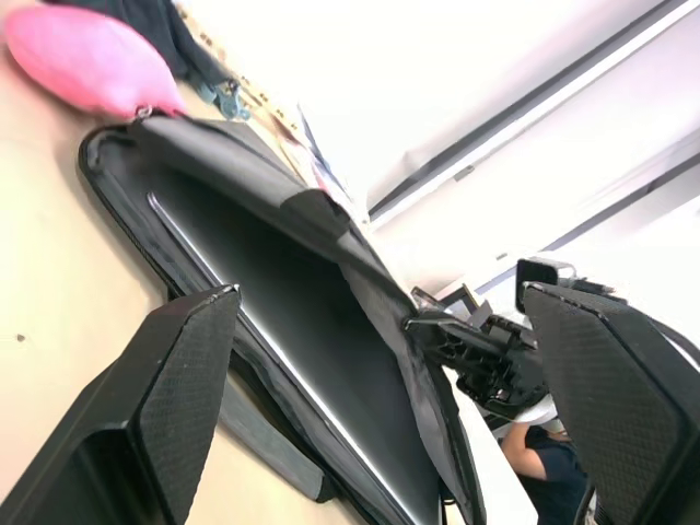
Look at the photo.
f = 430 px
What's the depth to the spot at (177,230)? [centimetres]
~22.6 cm

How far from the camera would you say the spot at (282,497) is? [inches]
~7.8 in

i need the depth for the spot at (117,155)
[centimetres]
~22.6 cm

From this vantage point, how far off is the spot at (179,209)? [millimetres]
~239 mm

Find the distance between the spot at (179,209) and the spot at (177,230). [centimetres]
~1.9 cm

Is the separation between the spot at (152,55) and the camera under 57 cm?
yes

